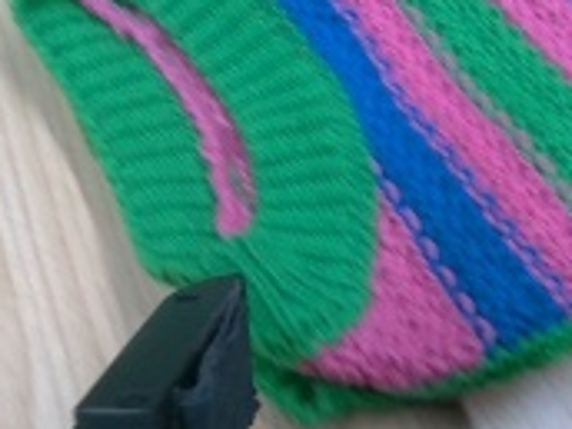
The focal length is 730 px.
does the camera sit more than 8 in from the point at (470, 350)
no
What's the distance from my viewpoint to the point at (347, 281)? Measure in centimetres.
12.8
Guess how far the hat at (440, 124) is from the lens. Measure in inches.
5.5
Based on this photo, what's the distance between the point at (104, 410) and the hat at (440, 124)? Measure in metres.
0.094
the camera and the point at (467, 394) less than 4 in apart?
no
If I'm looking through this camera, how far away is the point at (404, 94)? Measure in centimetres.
14.5
